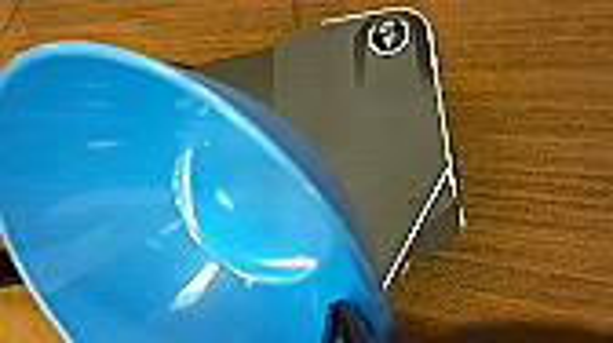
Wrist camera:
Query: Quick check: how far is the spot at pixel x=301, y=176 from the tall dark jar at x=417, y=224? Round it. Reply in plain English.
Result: I can't see the tall dark jar here.
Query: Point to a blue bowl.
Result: x=173, y=202
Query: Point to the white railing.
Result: I can't see the white railing here.
